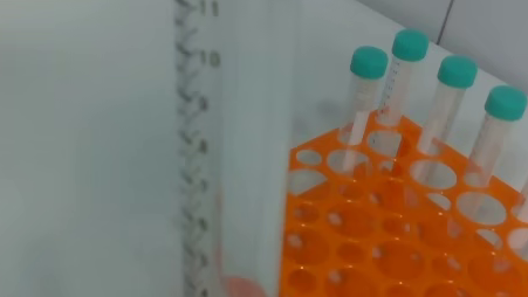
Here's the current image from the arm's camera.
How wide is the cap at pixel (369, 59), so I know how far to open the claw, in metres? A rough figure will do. roughly 0.02 metres
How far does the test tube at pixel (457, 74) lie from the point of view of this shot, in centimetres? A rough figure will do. Its depth is about 46 centimetres.
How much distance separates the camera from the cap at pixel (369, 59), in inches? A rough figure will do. That's 17 inches.
